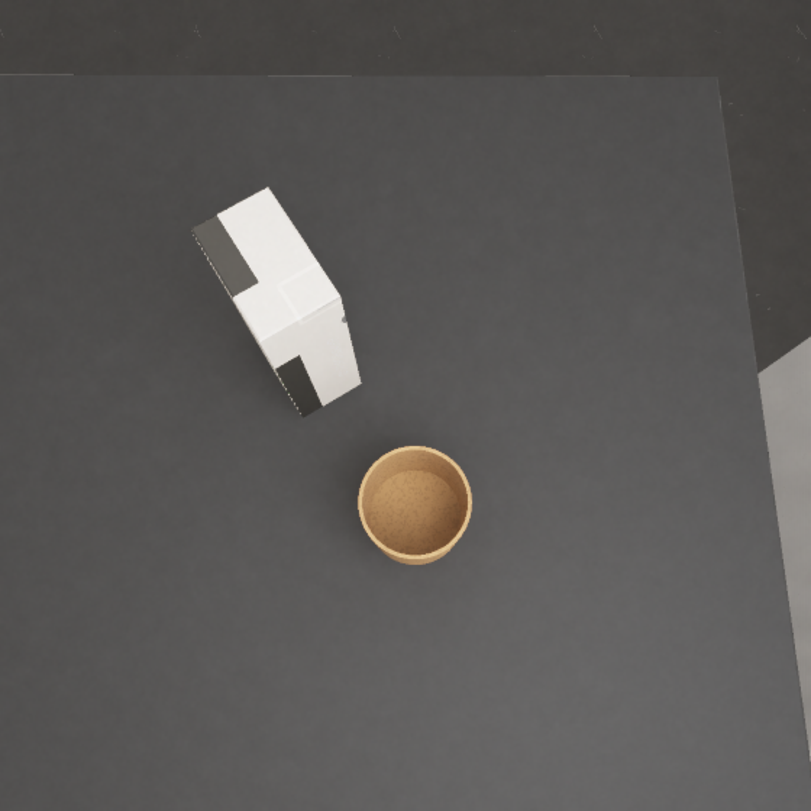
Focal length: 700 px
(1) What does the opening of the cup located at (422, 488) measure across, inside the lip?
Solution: 1.8 inches
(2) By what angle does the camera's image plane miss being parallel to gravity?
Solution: 73 degrees
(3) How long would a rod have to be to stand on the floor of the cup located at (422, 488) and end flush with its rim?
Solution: 1.6 inches
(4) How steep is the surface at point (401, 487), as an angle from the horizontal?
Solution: 0 degrees
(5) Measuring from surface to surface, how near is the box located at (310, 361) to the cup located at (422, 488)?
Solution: 1.9 inches
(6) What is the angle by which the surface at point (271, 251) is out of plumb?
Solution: 90 degrees
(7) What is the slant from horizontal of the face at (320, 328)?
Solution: 90 degrees
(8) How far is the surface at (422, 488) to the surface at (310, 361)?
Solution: 3.4 inches
